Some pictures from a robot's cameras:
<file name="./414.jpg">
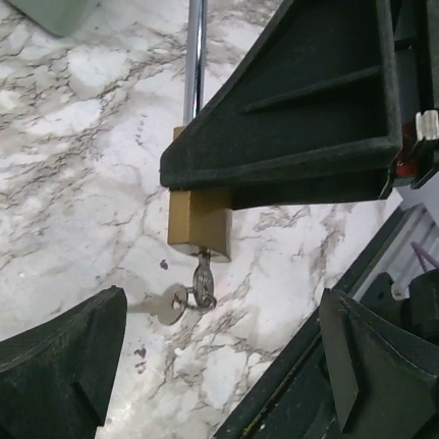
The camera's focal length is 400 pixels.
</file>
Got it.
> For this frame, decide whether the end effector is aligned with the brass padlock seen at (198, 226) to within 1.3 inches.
yes
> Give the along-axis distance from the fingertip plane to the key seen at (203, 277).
0.6 inches
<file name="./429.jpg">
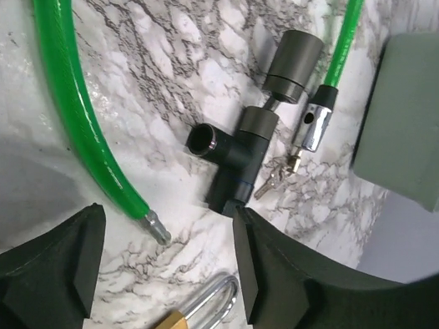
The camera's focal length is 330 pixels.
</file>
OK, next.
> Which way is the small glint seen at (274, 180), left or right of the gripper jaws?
right
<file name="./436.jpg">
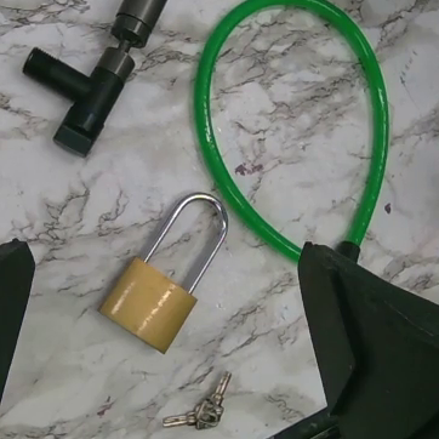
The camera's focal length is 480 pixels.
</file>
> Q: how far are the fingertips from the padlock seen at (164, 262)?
8.0 inches
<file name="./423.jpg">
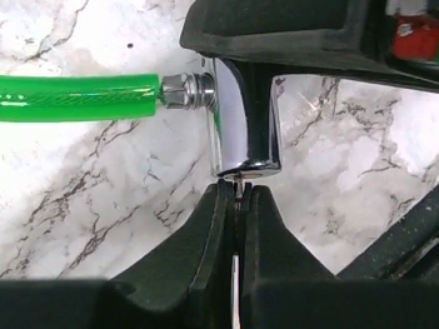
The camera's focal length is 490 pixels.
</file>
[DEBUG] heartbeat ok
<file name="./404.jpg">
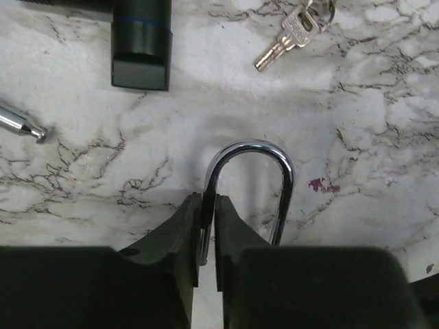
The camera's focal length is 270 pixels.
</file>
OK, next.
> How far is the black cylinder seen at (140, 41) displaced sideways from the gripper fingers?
left: 1.0 inches
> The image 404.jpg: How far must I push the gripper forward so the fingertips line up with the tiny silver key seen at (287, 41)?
2.6 inches
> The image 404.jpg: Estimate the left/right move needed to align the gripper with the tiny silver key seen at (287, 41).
right: 1.7 inches
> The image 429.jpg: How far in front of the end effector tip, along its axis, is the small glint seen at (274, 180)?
4.1 inches
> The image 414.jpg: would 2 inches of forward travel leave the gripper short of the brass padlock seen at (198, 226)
no
